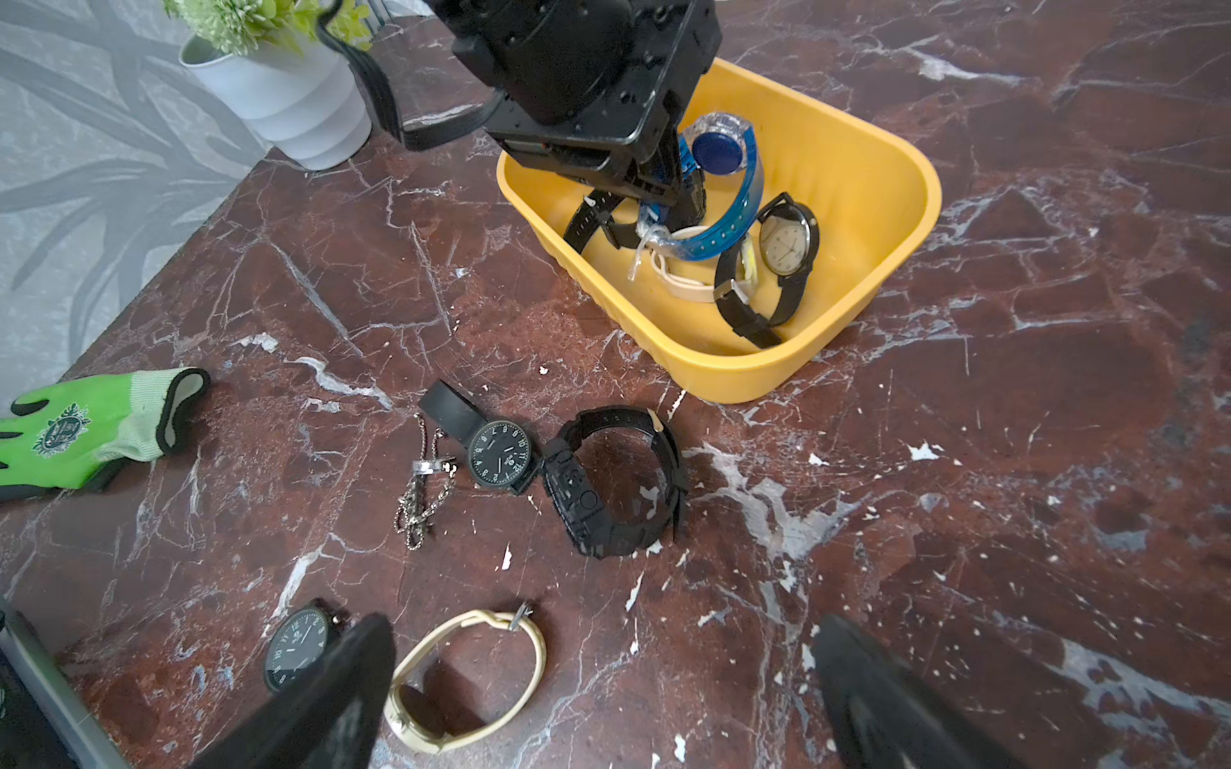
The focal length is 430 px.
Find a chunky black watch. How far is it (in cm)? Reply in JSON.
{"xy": [600, 537], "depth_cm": 19.7}
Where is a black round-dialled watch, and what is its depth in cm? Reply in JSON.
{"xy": [305, 634], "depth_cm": 24.4}
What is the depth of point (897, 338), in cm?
24.7
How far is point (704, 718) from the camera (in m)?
0.193
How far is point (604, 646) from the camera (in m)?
0.215
